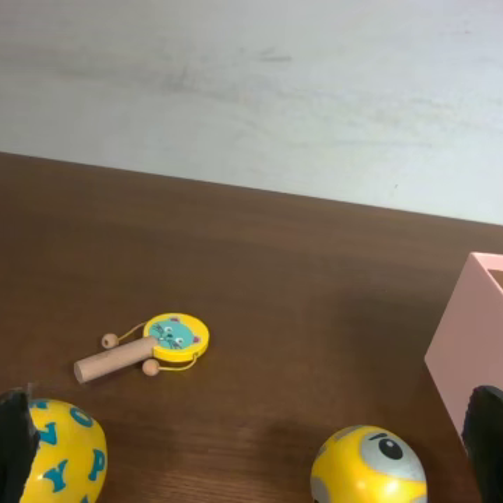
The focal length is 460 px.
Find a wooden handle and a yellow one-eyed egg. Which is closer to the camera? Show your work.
Wooden handle: pixel (111, 361), depth ≈ 30.7 cm
Yellow one-eyed egg: pixel (366, 468), depth ≈ 21.6 cm
Comparison: 21.6 < 30.7
Closer to the camera: yellow one-eyed egg
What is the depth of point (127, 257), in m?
0.443
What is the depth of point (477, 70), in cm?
52.8
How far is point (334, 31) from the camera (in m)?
0.520
